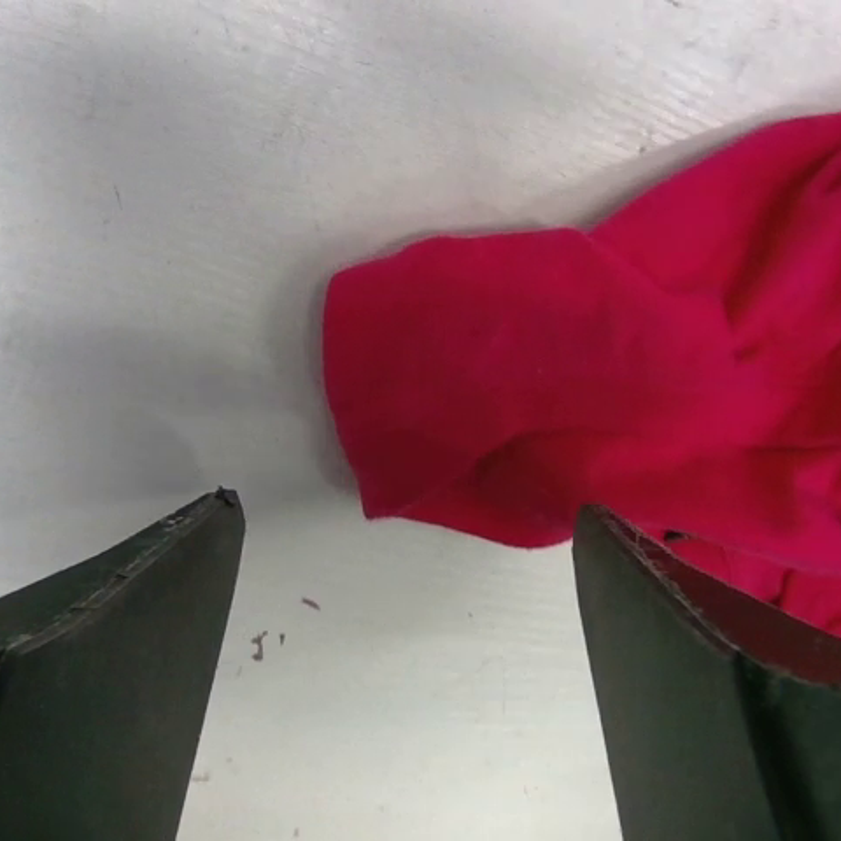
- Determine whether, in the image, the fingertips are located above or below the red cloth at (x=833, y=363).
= Below.
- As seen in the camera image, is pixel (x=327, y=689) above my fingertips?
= No.
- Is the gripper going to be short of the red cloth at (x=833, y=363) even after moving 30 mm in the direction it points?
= Yes.
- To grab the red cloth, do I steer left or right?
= right
